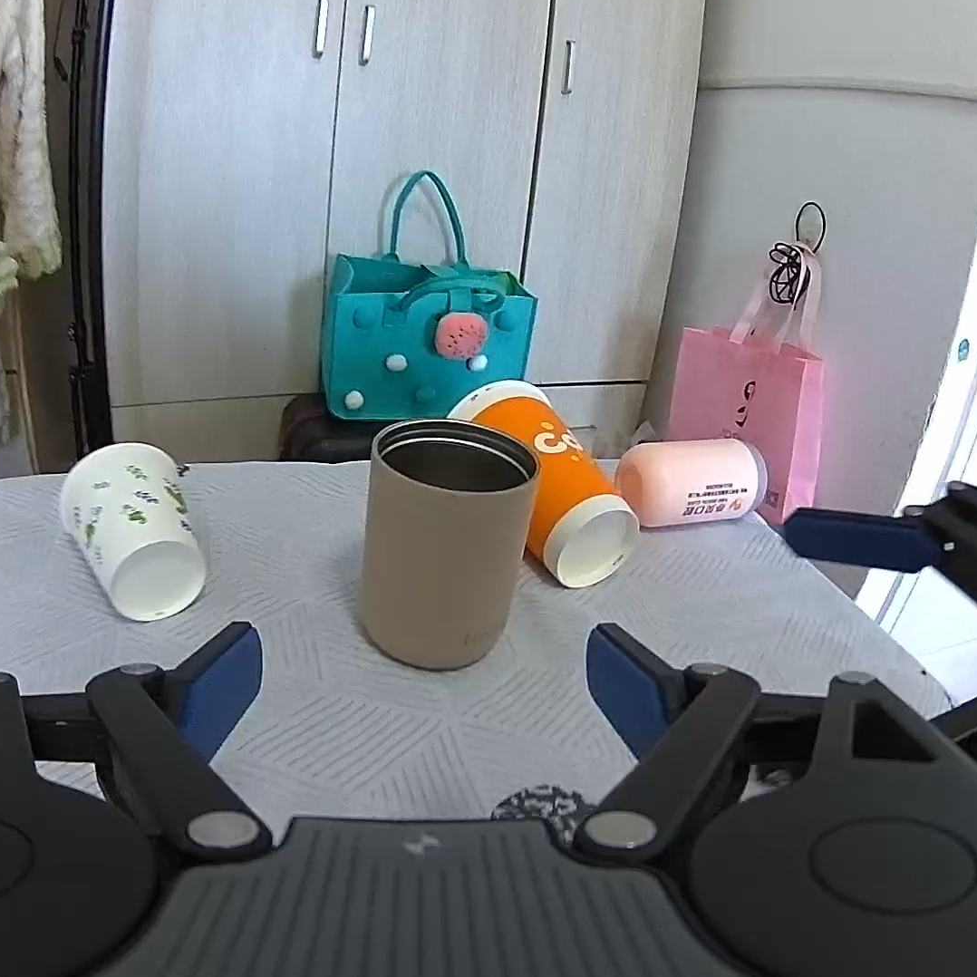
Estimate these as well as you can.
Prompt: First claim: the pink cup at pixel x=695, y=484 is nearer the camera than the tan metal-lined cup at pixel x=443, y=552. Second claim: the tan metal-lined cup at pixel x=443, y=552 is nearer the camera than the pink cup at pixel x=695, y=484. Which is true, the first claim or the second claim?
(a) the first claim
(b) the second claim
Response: b

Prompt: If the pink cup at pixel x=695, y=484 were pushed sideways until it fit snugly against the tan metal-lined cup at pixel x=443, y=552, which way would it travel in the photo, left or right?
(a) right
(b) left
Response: b

